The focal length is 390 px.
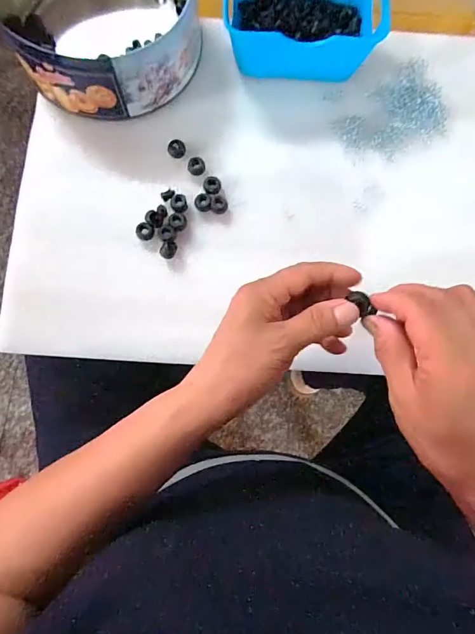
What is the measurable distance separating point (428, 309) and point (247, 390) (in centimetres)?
11.6

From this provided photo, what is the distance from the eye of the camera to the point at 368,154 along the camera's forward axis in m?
0.404

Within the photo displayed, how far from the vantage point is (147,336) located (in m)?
0.369

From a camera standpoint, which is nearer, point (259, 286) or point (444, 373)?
point (444, 373)

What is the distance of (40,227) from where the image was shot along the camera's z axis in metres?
0.369

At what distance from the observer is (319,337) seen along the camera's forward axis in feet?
0.826

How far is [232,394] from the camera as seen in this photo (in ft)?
0.793

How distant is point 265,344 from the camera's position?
244 mm

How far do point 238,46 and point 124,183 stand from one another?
0.169m

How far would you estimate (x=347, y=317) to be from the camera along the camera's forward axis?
25.3 cm

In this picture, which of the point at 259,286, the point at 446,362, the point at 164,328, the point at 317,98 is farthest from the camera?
the point at 317,98

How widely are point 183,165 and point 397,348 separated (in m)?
0.281

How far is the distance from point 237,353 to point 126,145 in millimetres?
277

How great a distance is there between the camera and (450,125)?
1.348ft

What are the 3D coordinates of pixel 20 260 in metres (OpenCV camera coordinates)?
(-0.202, -0.052, 0.363)

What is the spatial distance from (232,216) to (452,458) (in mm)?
280

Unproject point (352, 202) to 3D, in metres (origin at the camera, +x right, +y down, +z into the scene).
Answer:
(0.116, -0.115, 0.393)

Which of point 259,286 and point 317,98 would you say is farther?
point 317,98

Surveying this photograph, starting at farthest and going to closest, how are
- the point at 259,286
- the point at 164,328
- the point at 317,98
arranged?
the point at 317,98 → the point at 164,328 → the point at 259,286

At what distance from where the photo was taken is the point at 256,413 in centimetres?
86.0

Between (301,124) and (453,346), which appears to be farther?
(301,124)

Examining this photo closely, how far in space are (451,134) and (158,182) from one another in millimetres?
309

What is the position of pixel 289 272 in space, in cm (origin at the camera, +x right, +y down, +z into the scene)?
(3.5, -3.0, 26.5)
